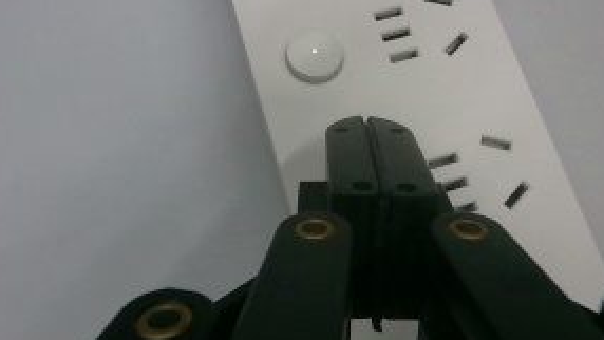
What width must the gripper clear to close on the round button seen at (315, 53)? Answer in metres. 0.014 metres
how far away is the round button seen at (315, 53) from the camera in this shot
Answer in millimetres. 120 millimetres
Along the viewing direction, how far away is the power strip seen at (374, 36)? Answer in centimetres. 12.3 centimetres
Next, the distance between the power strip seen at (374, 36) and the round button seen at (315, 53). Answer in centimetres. 1.7 centimetres
